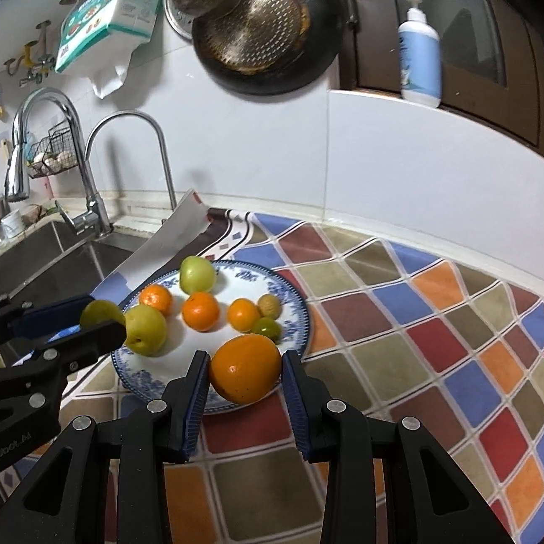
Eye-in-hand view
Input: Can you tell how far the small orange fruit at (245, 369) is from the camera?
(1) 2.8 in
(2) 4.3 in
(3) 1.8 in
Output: 2
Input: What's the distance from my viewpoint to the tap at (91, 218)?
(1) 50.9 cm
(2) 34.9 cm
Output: 1
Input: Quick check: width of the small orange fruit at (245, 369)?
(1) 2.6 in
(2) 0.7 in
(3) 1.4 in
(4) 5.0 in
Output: 3
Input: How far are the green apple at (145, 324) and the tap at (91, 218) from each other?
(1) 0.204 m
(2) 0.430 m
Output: 2
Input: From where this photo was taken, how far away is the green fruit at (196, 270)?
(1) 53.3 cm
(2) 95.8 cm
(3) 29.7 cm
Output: 3
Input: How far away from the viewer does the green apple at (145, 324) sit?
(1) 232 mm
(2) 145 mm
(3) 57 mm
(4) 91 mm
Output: 1
